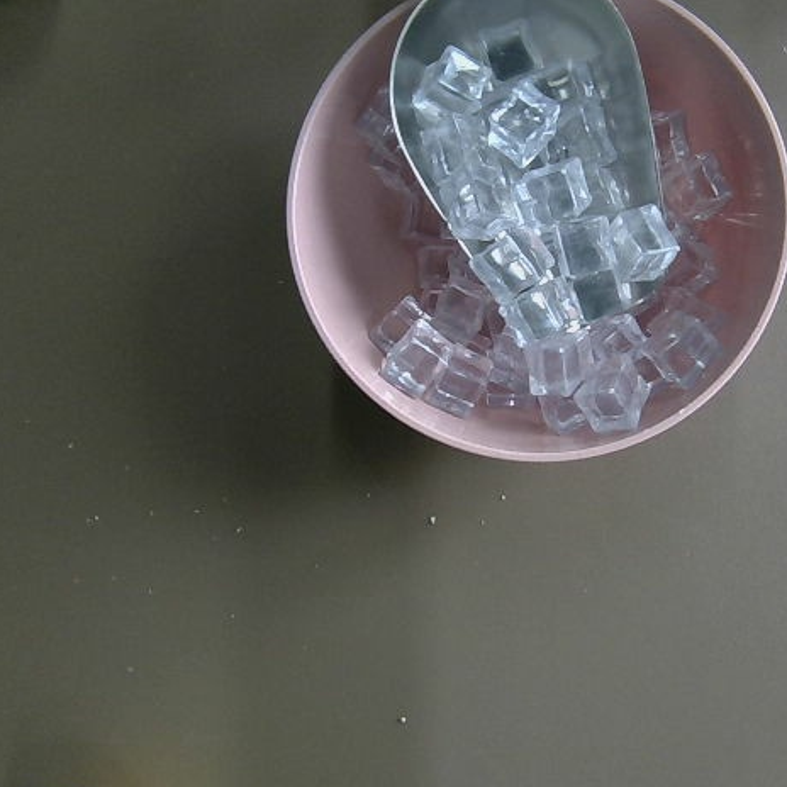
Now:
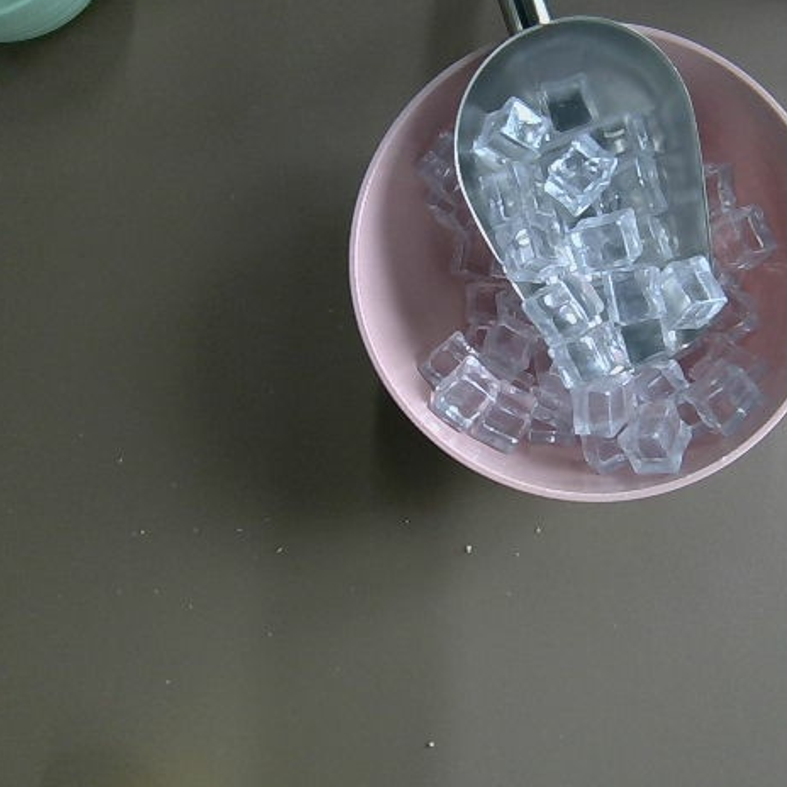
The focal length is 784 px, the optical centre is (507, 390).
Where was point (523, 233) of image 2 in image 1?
[467, 188]
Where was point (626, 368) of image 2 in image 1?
[581, 325]
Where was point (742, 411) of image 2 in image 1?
[700, 363]
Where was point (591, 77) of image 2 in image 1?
[531, 23]
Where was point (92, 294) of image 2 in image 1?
[31, 275]
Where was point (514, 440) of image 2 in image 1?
[471, 404]
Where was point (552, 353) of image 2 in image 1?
[503, 312]
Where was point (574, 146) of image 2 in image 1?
[516, 95]
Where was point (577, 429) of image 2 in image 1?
[533, 390]
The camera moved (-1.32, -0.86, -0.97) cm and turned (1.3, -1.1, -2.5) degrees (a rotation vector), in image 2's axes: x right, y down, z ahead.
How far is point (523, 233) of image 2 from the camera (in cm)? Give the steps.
Same point in image 1: (467, 188)
Lens distortion: small
Without the rotation = (467, 188) rotated by (-1.3, 1.1, 2.5) degrees = (491, 206)
Disparity in x = 491 − 523 = -32 px
Pixels from centre = 491 − 507 = -16 px
Depth = (focal length × move right − pixels from centre × move ahead) / disparity = (784 × (-1.32) − (-16) × (-0.97)) / (-32) = (-1034.88 − 15.52) / (-32) = -1050.4 / (-32) = 32.8 cm
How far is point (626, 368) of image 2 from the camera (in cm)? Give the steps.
Same point in image 1: (581, 325)
Lens distortion: small
Without the rotation = (581, 325) rotated by (-1.3, 1.1, 2.5) degrees = (598, 346)
Disparity in x = 598 − 626 = -28 px
Pixels from centre = 598 − 507 = 91 px
Depth = (focal length × move right − pixels from centre × move ahead) / disparity = (784 × (-1.32) − 91 × (-0.97)) / (-28) = (-1034.88 − (-88.27)) / (-28) = -946.61 / (-28) = 33.8 cm
